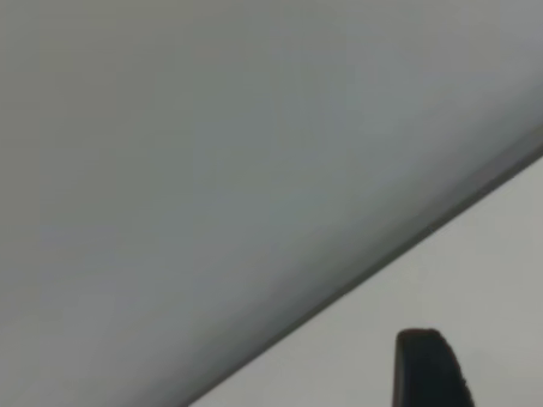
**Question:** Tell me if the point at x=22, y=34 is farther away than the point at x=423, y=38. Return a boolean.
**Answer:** false

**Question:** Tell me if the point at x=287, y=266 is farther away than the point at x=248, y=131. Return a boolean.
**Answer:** true

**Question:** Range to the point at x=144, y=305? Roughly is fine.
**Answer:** roughly 463 mm

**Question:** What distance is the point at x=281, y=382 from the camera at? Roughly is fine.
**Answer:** roughly 462 mm

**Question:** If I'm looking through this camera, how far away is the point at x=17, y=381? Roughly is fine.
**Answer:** roughly 448 mm

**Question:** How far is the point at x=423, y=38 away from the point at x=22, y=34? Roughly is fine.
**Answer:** roughly 222 mm

